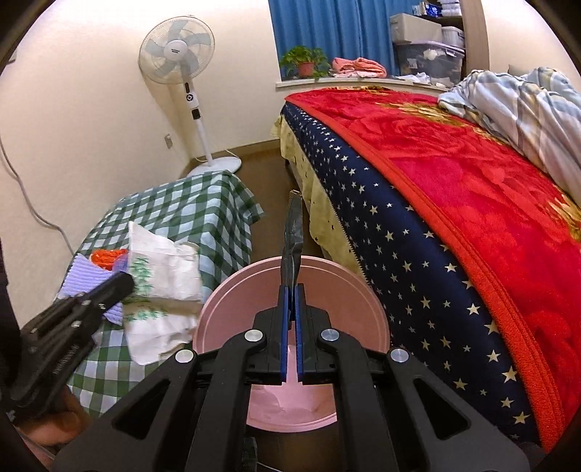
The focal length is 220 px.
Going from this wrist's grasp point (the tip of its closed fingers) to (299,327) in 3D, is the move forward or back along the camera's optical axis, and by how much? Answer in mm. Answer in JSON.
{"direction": "back", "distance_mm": 42}

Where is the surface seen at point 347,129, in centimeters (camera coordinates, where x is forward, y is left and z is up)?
(36.6, -10.5, 20.0)

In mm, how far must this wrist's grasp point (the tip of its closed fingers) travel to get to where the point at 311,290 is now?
238

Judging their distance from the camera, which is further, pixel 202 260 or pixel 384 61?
pixel 384 61

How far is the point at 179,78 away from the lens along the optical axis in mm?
941

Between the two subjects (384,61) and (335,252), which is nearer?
(335,252)

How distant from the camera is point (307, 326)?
0.286 ft

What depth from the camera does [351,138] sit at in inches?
13.30

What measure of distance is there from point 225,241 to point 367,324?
1.014 feet

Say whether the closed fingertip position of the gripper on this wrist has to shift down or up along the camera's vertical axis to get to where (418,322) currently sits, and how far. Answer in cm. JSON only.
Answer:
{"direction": "down", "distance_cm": 4.1}

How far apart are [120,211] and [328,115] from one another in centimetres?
65.9

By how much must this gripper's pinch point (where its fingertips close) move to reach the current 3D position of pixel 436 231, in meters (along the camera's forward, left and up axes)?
(0.037, -0.127, 0.043)

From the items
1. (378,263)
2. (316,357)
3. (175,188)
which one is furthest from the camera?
(175,188)

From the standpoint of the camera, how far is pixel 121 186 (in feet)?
2.292

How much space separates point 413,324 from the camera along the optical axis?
0.592ft

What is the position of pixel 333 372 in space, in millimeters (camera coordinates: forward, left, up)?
(64, -14, -45)

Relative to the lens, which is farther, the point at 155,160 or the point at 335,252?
the point at 155,160

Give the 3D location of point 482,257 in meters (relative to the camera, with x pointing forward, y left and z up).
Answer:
(0.127, -0.151, -0.015)

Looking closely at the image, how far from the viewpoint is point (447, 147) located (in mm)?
266

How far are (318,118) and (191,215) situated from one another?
37.2 cm

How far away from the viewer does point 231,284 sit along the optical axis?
0.323 meters

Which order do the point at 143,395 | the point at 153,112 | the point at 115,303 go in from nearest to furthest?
the point at 143,395 → the point at 115,303 → the point at 153,112

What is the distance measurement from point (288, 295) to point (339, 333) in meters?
0.040

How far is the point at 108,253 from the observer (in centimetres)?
30.8

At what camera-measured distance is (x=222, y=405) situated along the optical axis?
0.153 feet

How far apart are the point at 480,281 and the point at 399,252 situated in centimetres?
9.2

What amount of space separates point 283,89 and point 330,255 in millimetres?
1373
